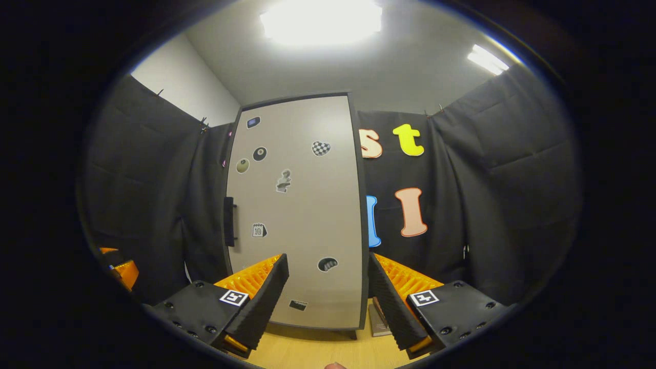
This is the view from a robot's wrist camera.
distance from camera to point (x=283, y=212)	36 cm.
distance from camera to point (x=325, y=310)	30 cm.
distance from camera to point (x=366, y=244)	33 cm.
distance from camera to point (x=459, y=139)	63 cm.
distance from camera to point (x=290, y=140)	40 cm.
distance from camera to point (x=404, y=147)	95 cm.
